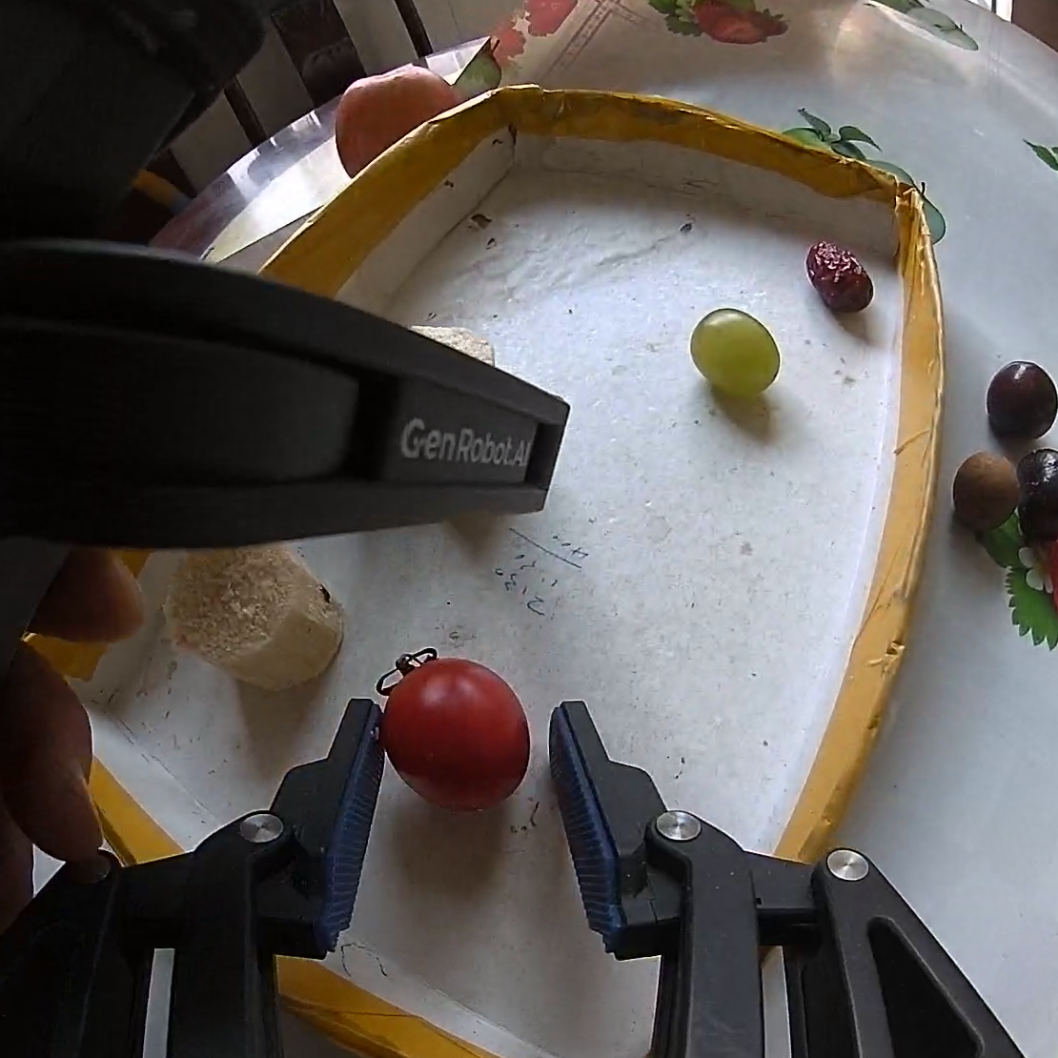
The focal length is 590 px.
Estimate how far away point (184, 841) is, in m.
0.120
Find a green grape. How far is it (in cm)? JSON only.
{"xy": [735, 351], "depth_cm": 14.2}
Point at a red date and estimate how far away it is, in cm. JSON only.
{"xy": [840, 276], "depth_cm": 14.5}
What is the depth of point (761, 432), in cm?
14.9
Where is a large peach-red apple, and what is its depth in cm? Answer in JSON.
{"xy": [393, 114], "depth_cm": 21.2}
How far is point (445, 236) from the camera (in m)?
0.218
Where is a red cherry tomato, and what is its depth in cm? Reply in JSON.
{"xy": [457, 734], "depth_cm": 10.8}
